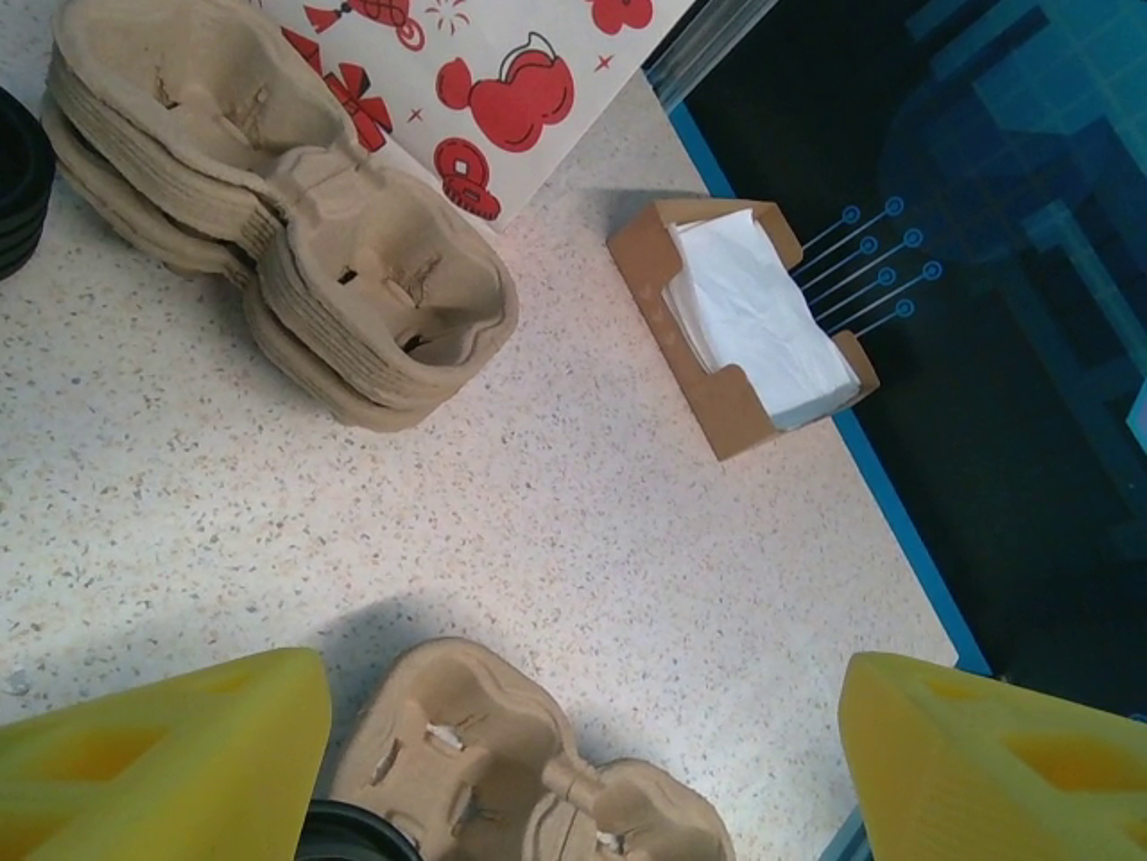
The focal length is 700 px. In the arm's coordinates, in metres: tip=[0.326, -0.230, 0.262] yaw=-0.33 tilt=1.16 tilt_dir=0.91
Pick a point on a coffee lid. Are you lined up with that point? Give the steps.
Coffee lid: at (359, 834)
Going straight down, the gripper lands at: (186, 803)
Offset right in the image ≈ 0.024 m
Offset up in the image ≈ -0.013 m
Image right, in the arm's axes = (cos(yaw), sin(yaw)) = (cos(-0.33), sin(-0.33)) = (0.946, -0.324)
Image up, in the arm's axes = (-sin(yaw), cos(yaw)) = (0.324, 0.946)
Move = offset right · image right + offset up · image up = 0.024 · (0.946, -0.324) + (-0.013) · (0.324, 0.946) = (0.018, -0.020) m
New position = tip + move = (0.326, -0.230) + (0.018, -0.020) = (0.344, -0.250) m
Distance to move = √(0.018² + (-0.020)²) = 0.027 m
Lined up (within 0.02 m)? 0.027 ≥ 0.02, so no
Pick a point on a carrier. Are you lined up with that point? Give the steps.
Carrier: at (520, 763)
Going straight down, the gripper lands at: (186, 803)
Offset right in the image ≈ 0.136 m
Offset up in the image ≈ 0.025 m
Image right, in the arm's axes = (cos(yaw), sin(yaw)) = (cos(-0.33), sin(-0.33)) = (0.946, -0.324)
Image up, in the arm's axes = (-sin(yaw), cos(yaw)) = (0.324, 0.946)
Move = offset right · image right + offset up · image up = 0.136 · (0.946, -0.324) + 0.025 · (0.324, 0.946) = (0.137, -0.020) m
New position = tip + move = (0.326, -0.230) + (0.137, -0.020) = (0.463, -0.250) m
Distance to move = √(0.137² + (-0.020)²) = 0.138 m
Lined up (within 0.02 m)? 0.138 ≥ 0.02, so no
